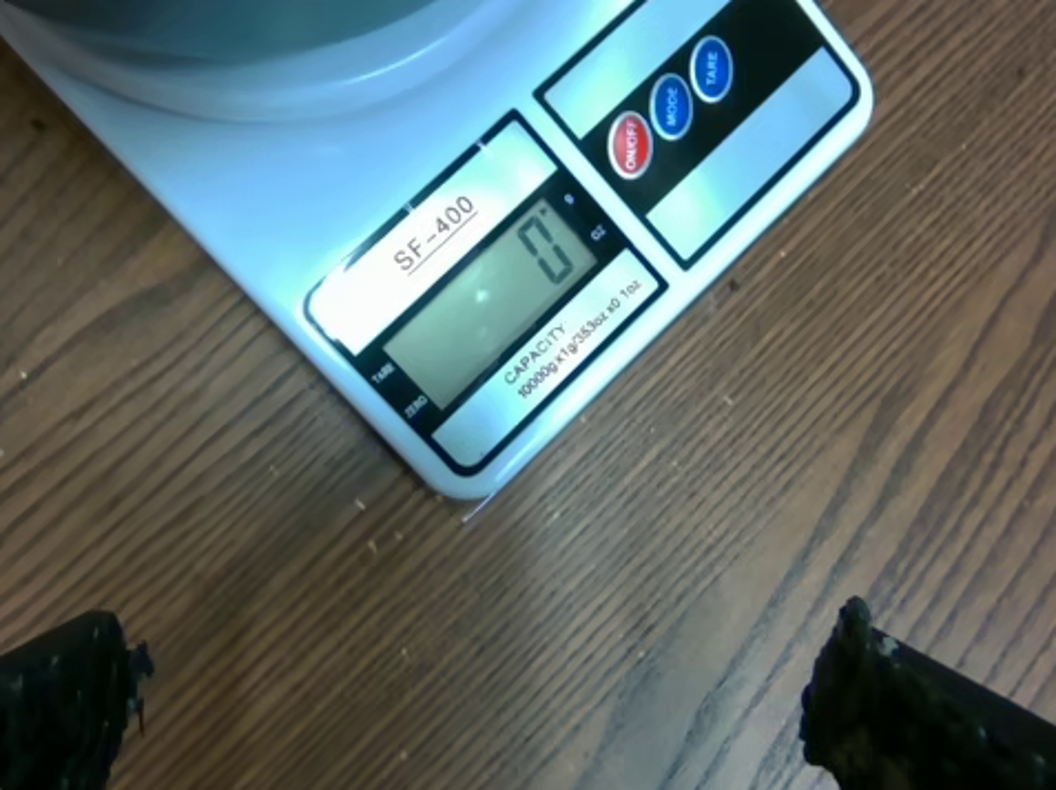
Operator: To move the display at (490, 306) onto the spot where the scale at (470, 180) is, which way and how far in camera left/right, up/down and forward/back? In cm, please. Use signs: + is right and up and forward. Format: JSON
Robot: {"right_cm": -0.5, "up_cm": 2.9, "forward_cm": -0.1}
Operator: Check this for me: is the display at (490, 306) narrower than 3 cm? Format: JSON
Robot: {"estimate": true}
